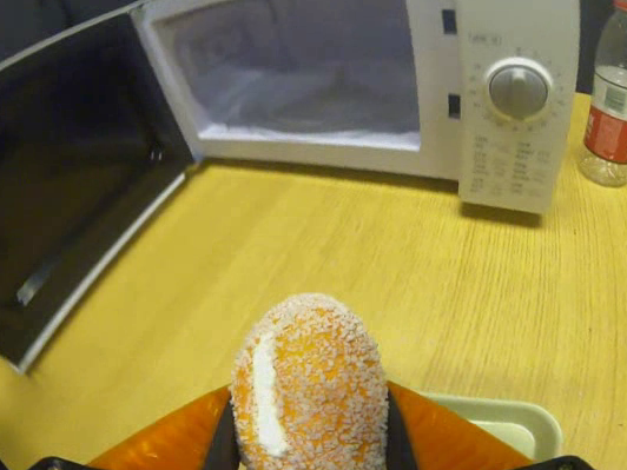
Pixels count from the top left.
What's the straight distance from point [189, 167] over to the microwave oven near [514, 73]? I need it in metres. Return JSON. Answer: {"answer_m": 0.362}
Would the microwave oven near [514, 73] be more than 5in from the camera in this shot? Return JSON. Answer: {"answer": true}
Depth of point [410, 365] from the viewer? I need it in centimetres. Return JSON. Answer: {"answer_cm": 22.2}
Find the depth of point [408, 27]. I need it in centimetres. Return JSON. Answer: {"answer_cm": 24.3}
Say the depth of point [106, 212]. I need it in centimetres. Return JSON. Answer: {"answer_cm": 34.1}
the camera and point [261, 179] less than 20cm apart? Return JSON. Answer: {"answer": false}
